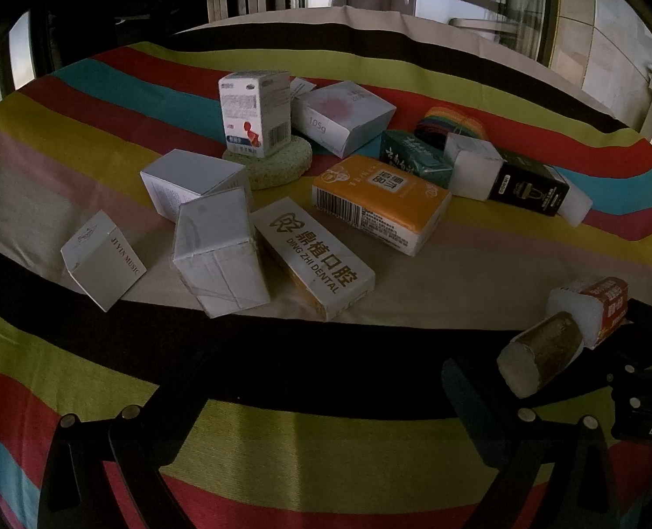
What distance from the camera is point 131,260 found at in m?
0.119

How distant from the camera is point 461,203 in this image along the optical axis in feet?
0.554

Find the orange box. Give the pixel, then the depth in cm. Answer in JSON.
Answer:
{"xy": [380, 202], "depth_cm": 13.0}

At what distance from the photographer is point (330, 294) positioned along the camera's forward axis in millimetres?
107

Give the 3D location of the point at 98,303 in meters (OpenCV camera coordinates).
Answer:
(-0.120, 0.019, 0.103)

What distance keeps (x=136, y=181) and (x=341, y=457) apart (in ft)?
0.689

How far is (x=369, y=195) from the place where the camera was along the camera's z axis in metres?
0.133

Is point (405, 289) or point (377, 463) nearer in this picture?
point (377, 463)

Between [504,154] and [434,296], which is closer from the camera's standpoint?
[434,296]

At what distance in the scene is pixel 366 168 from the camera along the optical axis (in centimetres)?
14.9

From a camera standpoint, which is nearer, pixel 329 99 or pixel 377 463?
pixel 377 463

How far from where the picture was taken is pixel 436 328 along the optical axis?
0.111 m

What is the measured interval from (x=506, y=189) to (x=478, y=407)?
16.1 centimetres

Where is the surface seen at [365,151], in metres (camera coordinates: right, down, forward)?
(0.032, -0.094, 0.211)

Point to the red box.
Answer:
[596, 311]

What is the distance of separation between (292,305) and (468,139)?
167 millimetres

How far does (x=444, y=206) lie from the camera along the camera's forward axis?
0.452ft

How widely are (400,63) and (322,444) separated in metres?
0.345

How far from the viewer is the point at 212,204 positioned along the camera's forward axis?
0.335ft
